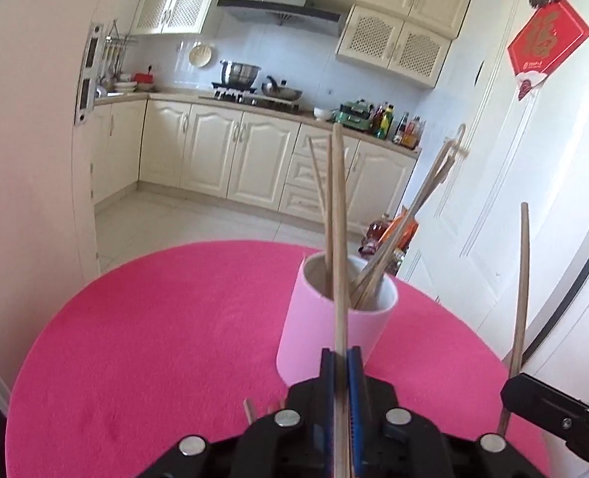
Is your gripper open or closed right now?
My gripper looks nearly closed, with its jaws together around a thin wooden stick.

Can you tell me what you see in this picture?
I see a round table with a bright pink top holding a light pink cup of thin wooden sticks, with my black gripper in front and a kitchen with cream cabinets in the background.

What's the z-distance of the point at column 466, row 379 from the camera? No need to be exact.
29 cm

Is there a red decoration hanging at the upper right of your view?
Yes, there is.

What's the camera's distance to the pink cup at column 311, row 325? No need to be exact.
22 cm

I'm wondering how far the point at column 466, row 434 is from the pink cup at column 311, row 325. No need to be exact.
20 cm

